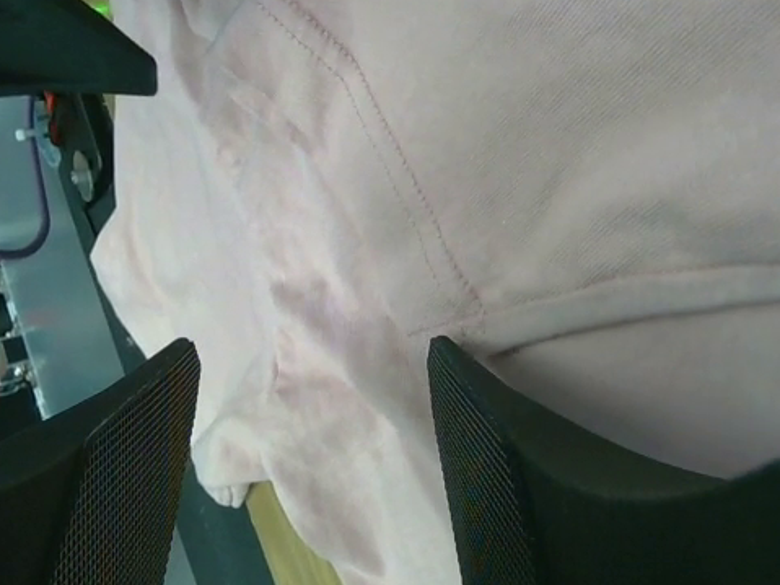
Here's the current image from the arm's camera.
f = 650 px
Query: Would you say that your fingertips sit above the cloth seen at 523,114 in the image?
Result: No.
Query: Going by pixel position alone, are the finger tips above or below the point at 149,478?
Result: In the camera image, the finger tips are above the point at 149,478.
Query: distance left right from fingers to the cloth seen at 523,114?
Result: About 0.042 m to the right.
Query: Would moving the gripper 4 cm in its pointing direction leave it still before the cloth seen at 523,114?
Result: No.
